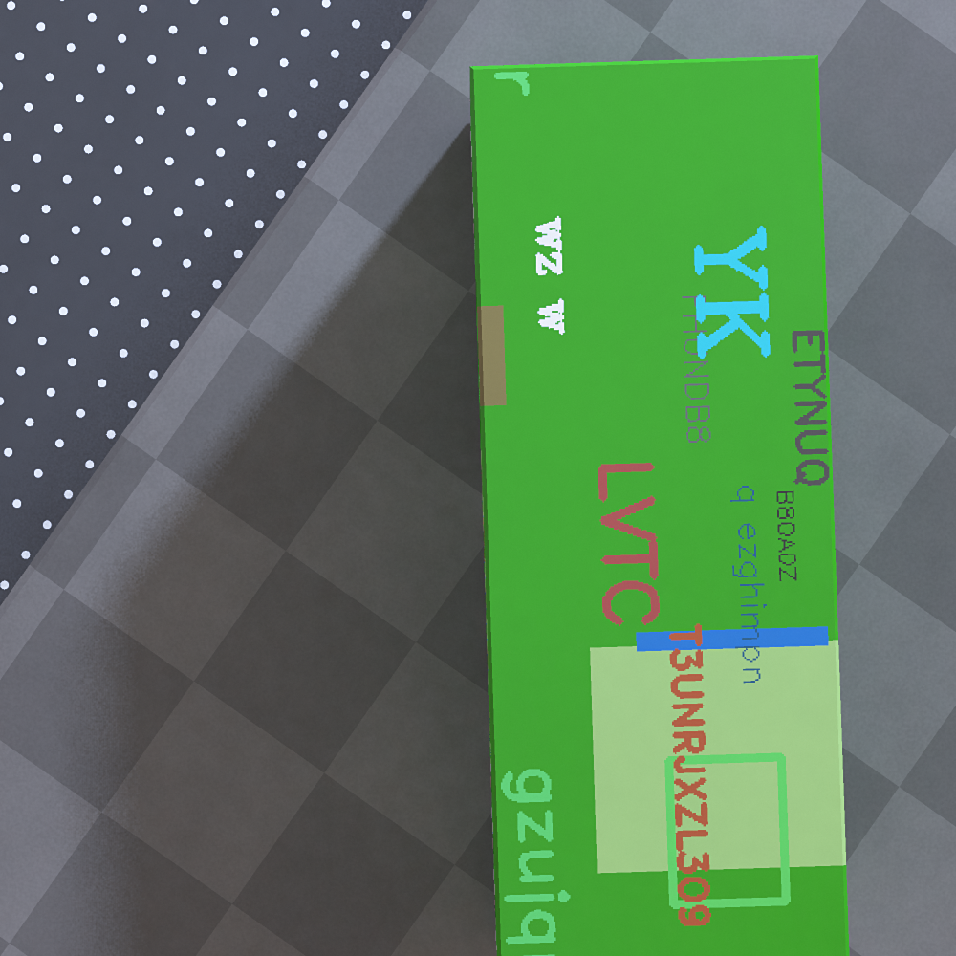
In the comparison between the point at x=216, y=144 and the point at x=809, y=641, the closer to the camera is the point at x=809, y=641.
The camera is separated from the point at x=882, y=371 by 25.4 in.
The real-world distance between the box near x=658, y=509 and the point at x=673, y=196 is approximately 2.5 in.
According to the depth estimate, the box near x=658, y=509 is 22.6 in from the camera.
